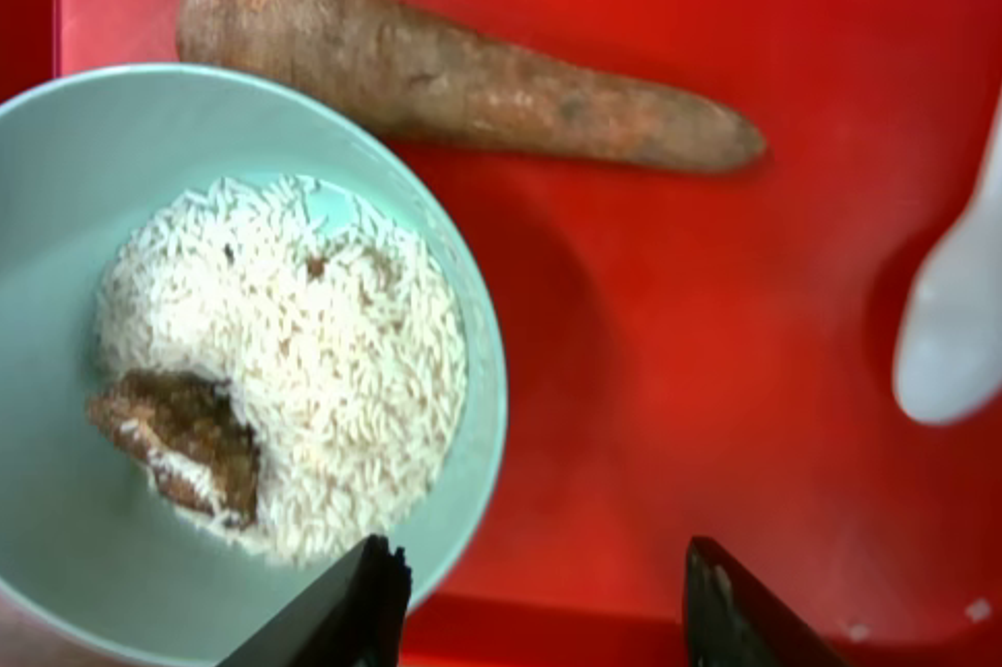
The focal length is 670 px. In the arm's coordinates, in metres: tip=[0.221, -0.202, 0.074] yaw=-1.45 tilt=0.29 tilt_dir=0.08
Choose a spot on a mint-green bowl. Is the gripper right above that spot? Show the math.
Mint-green bowl: at (7, 376)
Spot straight below the gripper: (536, 410)
Error right in the picture: about -0.121 m
Error up in the picture: about 0.014 m
Picture right, in the arm's axes = (cos(yaw), sin(yaw)) = (cos(-1.45), sin(-1.45)) = (0.121, -0.993)
Picture up, in the arm's axes = (-sin(yaw), cos(yaw)) = (0.993, 0.121)
Move = error right * picture right + error up * picture up = -0.121 * (0.121, -0.993) + 0.014 * (0.993, 0.121) = (-0.001, 0.122) m
Goal = tip + move = (0.221, -0.202) + (-0.001, 0.122) = (0.220, -0.080) m
Length of the move = sqrt((-0.001)^2 + 0.122^2) = 0.122 m
Lined up (within 0.02 m)? 0.122 >= 0.02, so no
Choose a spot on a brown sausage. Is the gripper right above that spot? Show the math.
Brown sausage: at (461, 79)
Spot straight below the gripper: (536, 410)
Error right in the picture: about -0.017 m
Error up in the picture: about 0.079 m
Picture right, in the arm's axes = (cos(yaw), sin(yaw)) = (cos(-1.45), sin(-1.45)) = (0.121, -0.993)
Picture up, in the arm's axes = (-sin(yaw), cos(yaw)) = (0.993, 0.121)
Move = error right * picture right + error up * picture up = -0.017 * (0.121, -0.993) + 0.079 * (0.993, 0.121) = (0.076, 0.026) m
Goal = tip + move = (0.221, -0.202) + (0.076, 0.026) = (0.297, -0.176) m
Length of the move = sqrt(0.076^2 + 0.026^2) = 0.080 m
Lined up (within 0.02 m)? 0.080 >= 0.02, so no
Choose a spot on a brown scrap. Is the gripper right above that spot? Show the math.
Brown scrap: at (182, 442)
Spot straight below the gripper: (536, 410)
Error right in the picture: about -0.081 m
Error up in the picture: about 0.000 m
Picture right, in the arm's axes = (cos(yaw), sin(yaw)) = (cos(-1.45), sin(-1.45)) = (0.121, -0.993)
Picture up, in the arm's axes = (-sin(yaw), cos(yaw)) = (0.993, 0.121)
Move = error right * picture right + error up * picture up = -0.081 * (0.121, -0.993) + 0.000 * (0.993, 0.121) = (-0.010, 0.080) m
Goal = tip + move = (0.221, -0.202) + (-0.010, 0.080) = (0.211, -0.122) m
Length of the move = sqrt((-0.010)^2 + 0.080^2) = 0.081 m
Lined up (within 0.02 m)? 0.081 >= 0.02, so no
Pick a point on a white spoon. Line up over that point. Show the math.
White spoon: at (990, 273)
Spot straight below the gripper: (536, 410)
Error right in the picture: about 0.114 m
Error up in the picture: about 0.037 m
Picture right, in the arm's axes = (cos(yaw), sin(yaw)) = (cos(-1.45), sin(-1.45)) = (0.121, -0.993)
Picture up, in the arm's axes = (-sin(yaw), cos(yaw)) = (0.993, 0.121)
Move = error right * picture right + error up * picture up = 0.114 * (0.121, -0.993) + 0.037 * (0.993, 0.121) = (0.051, -0.109) m
Goal = tip + move = (0.221, -0.202) + (0.051, -0.109) = (0.272, -0.311) m
Length of the move = sqrt(0.051^2 + (-0.109)^2) = 0.120 m
Lined up to begin with (within 0.02 m)? 0.120 >= 0.02, so no
